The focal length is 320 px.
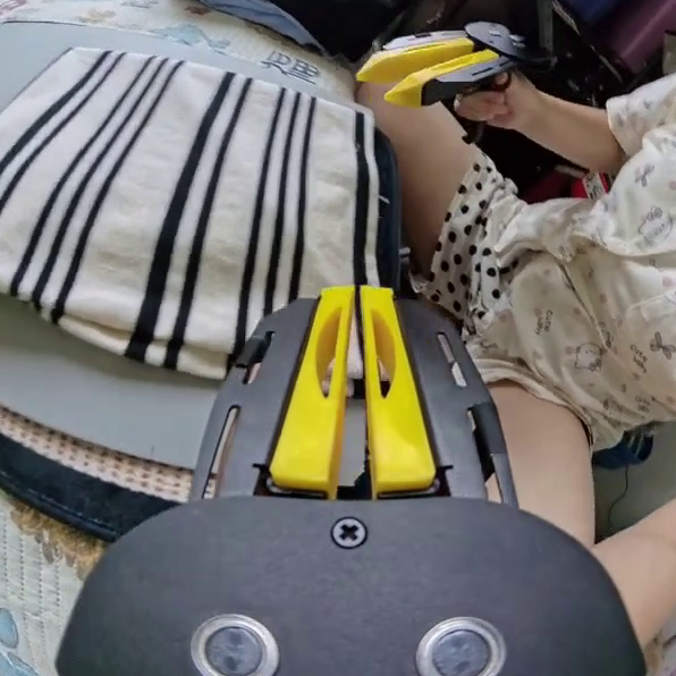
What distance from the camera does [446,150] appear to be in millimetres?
452

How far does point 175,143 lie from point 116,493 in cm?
29.1

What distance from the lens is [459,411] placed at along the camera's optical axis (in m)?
0.077

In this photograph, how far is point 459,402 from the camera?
79 millimetres

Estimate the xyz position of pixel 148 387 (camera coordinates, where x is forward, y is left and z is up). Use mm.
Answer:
(201, 131, -38)

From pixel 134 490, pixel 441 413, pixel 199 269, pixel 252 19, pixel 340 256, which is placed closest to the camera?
pixel 441 413

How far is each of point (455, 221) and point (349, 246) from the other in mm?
266

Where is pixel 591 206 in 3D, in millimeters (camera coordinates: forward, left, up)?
(327, -352, 167)

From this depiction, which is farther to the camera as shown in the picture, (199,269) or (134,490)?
(199,269)

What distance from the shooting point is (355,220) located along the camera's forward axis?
30.4 centimetres

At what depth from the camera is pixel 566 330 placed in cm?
33.5

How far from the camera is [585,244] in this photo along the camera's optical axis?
0.306 meters

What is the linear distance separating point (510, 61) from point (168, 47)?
18.19 inches

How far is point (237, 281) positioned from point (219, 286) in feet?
0.049

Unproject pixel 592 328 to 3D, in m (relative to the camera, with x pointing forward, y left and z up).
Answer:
(0.313, -0.308, -0.001)

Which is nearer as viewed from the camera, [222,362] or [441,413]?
[441,413]

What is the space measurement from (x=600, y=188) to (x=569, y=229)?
437 mm

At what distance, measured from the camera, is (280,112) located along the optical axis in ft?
0.966

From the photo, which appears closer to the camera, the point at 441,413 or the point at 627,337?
the point at 441,413

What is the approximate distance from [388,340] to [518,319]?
353 mm

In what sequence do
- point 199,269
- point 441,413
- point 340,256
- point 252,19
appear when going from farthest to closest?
point 252,19, point 340,256, point 199,269, point 441,413

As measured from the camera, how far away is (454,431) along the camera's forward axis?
0.073 meters

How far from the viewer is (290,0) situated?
39.7 centimetres
